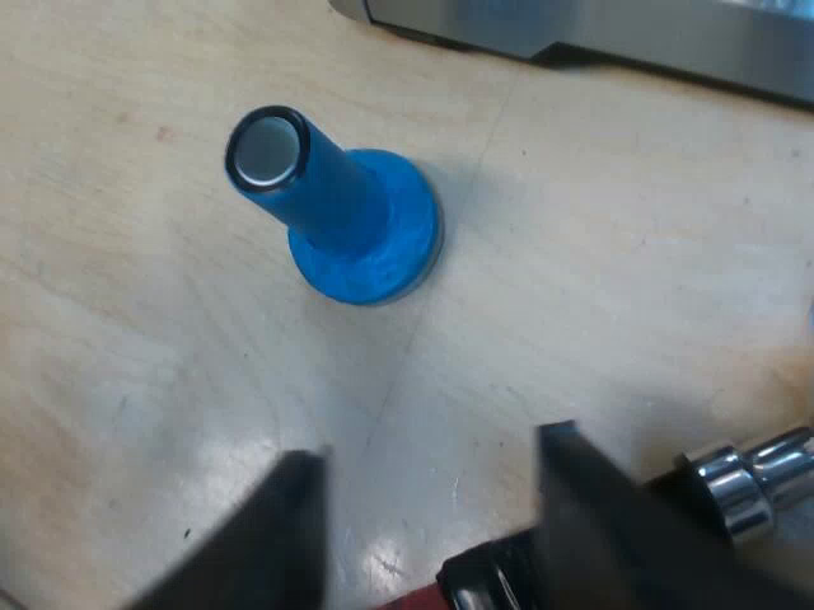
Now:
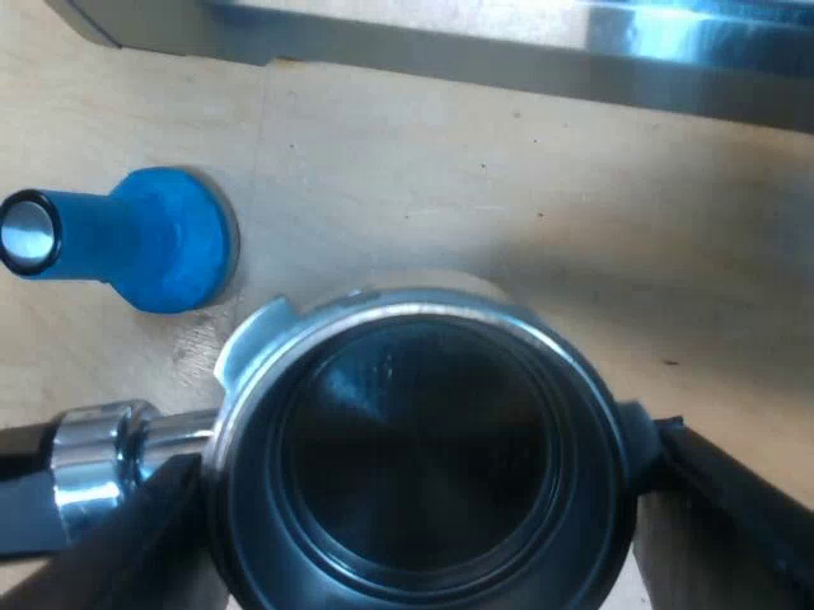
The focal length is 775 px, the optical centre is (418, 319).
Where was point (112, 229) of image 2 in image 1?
[343, 178]
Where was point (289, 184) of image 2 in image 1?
[513, 191]
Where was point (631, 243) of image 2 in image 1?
out of view
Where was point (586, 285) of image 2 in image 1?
out of view
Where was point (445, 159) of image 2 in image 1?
[704, 187]
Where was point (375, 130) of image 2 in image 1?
[626, 147]
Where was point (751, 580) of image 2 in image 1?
on the gripper
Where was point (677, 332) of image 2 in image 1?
out of view
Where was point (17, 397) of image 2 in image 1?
[147, 371]
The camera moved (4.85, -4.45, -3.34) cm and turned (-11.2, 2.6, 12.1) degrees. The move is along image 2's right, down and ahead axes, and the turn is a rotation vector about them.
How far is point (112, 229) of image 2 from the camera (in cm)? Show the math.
In image 1: (343, 178)
Lens distortion: small
Without the rotation = (343, 178) rotated by (11.2, -2.6, -12.1) degrees = (256, 38)
Shift in y = 38 - 229 = -191 px
Pixels from centre = 38 - 319 = -281 px
Depth = (focal length * move down - pixels from centre * move ahead) / shift = (775 * (-4.45) - (-281) * (-3.34)) / (-191) = (-3448.75 - 938.54) / (-191) = -4387.29 / (-191) = 23.0 cm
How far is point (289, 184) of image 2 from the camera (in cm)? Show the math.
In image 1: (513, 191)
Lens distortion: small
Without the rotation = (513, 191) rotated by (11.2, -2.6, -12.1) degrees = (435, 15)
Shift in y = 15 - 184 = -169 px
Pixels from centre = 15 - 319 = -304 px
Depth = (focal length * move down - pixels from centre * move ahead) / shift = (775 * (-4.45) - (-304) * (-3.34)) / (-169) = (-3448.75 - 1015.36) / (-169) = -4464.11 / (-169) = 26.4 cm
